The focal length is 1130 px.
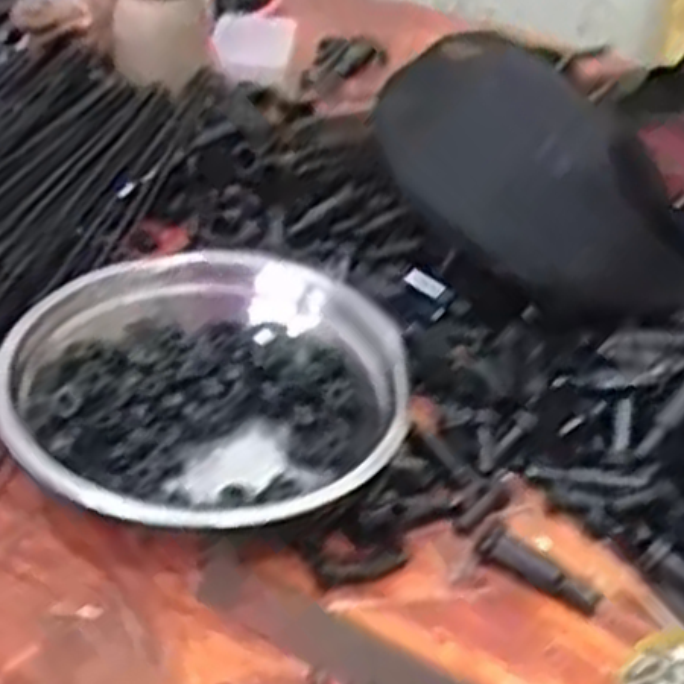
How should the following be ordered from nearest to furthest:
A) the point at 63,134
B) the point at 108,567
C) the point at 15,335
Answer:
1. the point at 108,567
2. the point at 15,335
3. the point at 63,134

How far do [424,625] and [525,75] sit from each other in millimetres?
367

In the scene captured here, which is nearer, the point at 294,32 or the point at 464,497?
the point at 464,497

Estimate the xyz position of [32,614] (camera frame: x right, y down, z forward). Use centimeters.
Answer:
(-15.5, 13.6, 55.0)

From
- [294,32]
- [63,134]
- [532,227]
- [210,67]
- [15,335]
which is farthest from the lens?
[294,32]

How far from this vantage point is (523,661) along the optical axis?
1.787 feet

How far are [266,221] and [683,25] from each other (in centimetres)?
118.3

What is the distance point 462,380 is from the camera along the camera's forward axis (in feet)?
2.31

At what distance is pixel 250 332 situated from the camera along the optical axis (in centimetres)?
69.9

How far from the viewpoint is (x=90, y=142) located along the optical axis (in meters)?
0.83

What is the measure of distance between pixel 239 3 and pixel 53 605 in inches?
31.68

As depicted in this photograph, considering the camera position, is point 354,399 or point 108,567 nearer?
point 108,567

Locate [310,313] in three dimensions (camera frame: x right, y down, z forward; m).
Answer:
(-0.018, -0.016, 0.665)

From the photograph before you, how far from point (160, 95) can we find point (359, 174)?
0.16m

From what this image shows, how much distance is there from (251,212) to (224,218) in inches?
0.82

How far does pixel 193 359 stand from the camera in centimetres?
68.3

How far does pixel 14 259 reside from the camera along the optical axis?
0.73 metres

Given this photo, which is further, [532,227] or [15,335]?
[532,227]

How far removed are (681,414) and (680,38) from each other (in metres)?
1.31

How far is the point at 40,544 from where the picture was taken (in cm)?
58.6

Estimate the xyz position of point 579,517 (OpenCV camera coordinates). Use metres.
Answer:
(0.129, 0.096, 0.621)

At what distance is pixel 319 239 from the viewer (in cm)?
81.2

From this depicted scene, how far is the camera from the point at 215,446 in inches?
25.60
